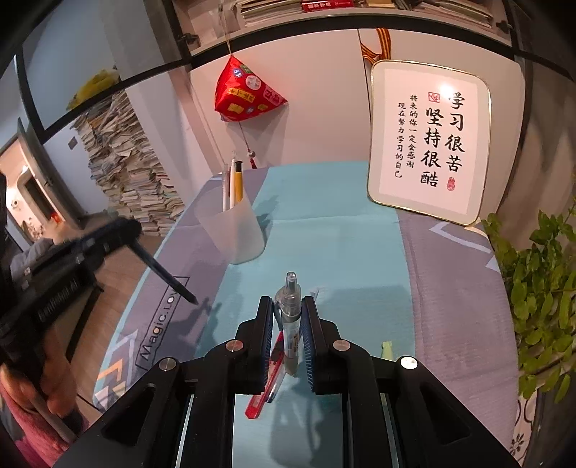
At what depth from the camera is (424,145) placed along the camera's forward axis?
0.838 ft

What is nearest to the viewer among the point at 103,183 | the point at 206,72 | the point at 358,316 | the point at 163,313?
the point at 358,316

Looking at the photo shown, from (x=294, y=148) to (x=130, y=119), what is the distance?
74.5 centimetres

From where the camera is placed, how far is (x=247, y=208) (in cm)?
27.6

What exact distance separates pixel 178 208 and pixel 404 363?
121.4 cm

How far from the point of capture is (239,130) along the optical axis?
2.116ft

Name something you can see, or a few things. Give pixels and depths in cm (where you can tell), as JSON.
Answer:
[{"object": "yellow pen", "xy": [238, 185], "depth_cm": 27.3}, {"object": "frosted translucent plastic cup", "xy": [234, 230], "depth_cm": 27.5}, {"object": "clear-barrelled grey pen", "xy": [291, 316]}, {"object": "flat red pen", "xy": [272, 378]}]

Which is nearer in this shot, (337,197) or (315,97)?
(337,197)

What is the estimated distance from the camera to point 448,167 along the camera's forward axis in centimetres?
24.7

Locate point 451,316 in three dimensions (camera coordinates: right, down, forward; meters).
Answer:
(0.189, 0.081, 0.192)

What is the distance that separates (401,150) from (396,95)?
0.088 m

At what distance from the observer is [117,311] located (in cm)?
100.1

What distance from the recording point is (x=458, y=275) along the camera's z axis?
0.724 ft

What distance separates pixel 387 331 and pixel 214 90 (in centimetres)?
74.5

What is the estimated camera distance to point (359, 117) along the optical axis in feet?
1.724

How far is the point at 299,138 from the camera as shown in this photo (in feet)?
2.058

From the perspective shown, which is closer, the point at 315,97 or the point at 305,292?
the point at 305,292

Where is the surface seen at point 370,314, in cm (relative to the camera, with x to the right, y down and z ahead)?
(9.4, 7.6, 22.6)
